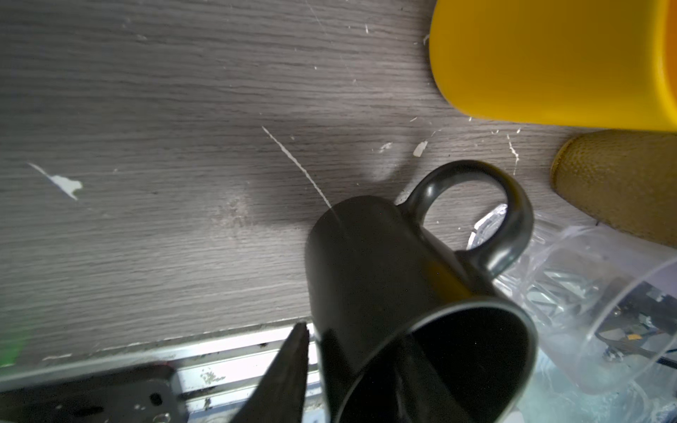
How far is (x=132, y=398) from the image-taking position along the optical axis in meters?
0.160

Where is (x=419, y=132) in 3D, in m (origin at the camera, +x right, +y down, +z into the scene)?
(0.046, -0.042, 0.151)

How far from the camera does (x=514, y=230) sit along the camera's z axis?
9.0 centimetres

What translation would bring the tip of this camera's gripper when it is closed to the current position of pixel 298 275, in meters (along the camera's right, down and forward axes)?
(-0.033, -0.004, 0.069)

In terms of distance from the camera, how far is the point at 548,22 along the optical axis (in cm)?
6.9

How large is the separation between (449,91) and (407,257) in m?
0.092

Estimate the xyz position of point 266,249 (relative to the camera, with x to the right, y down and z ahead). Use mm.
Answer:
(-52, 28, 151)

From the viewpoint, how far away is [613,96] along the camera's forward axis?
0.066 meters

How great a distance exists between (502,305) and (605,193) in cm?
14.6

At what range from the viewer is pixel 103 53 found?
0.337 ft

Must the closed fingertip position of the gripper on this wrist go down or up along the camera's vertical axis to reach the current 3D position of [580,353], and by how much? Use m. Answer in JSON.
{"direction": "down", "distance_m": 0.019}

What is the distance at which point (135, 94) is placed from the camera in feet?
0.361

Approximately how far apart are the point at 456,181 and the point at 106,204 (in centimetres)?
18.3

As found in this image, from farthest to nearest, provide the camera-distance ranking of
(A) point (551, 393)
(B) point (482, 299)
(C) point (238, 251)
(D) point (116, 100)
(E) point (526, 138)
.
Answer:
1. (A) point (551, 393)
2. (E) point (526, 138)
3. (C) point (238, 251)
4. (D) point (116, 100)
5. (B) point (482, 299)

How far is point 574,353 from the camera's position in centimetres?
11.7

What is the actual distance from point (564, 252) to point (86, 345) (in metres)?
0.291

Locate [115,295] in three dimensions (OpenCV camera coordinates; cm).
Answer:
(-13.5, 5.1, 13.7)

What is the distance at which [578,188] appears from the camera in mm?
169

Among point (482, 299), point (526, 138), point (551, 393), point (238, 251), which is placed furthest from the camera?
point (551, 393)

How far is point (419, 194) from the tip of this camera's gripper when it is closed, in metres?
0.080

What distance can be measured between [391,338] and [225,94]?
0.412 ft

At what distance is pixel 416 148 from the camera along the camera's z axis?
15.5 centimetres

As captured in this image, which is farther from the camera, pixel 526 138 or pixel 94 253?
pixel 526 138

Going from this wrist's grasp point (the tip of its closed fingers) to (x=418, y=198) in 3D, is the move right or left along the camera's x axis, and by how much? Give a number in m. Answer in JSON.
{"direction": "right", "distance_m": 0.041}

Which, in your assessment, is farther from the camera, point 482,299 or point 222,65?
point 222,65

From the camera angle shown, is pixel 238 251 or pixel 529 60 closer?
pixel 529 60

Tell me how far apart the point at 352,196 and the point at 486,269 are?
0.086 m
